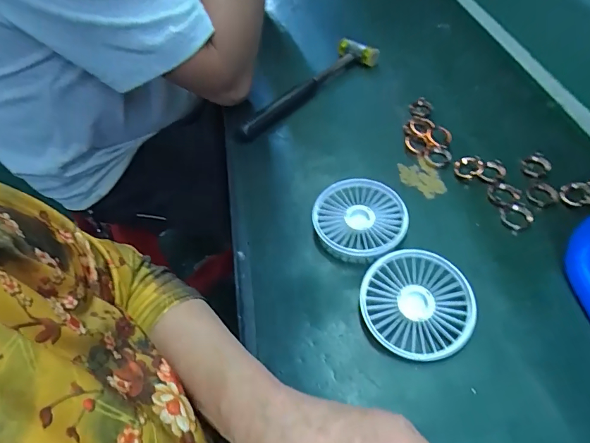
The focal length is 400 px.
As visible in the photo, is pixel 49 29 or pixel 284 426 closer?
pixel 284 426

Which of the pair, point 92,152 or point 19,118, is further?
point 92,152

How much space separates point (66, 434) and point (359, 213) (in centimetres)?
29.6

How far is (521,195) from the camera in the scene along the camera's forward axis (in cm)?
40.0

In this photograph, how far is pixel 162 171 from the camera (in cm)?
63.3

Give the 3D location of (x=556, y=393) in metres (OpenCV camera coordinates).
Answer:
(0.190, 0.125, 0.290)

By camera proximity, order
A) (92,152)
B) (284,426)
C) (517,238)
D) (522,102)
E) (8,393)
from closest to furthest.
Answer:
(8,393) < (284,426) < (517,238) < (522,102) < (92,152)

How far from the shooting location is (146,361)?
22.9cm

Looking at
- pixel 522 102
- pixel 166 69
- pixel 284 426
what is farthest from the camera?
pixel 522 102

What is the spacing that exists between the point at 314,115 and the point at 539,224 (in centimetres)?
29.3

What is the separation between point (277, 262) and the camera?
0.374m

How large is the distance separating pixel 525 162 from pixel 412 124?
0.427ft

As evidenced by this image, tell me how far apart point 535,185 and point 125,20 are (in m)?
0.447

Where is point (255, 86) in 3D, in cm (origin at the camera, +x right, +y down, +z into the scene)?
(-5.3, -18.2, 53.8)

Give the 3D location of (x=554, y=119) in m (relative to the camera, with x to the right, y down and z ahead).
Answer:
(0.322, -0.126, 0.495)

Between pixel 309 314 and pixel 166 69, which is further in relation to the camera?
pixel 166 69

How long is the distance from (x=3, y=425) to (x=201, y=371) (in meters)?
0.109

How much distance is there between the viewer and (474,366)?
30.2cm

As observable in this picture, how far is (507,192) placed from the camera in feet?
1.339

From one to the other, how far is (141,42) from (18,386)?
36.0 cm

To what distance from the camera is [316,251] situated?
387 mm

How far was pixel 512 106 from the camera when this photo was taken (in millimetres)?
512

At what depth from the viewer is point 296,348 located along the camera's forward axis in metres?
0.325
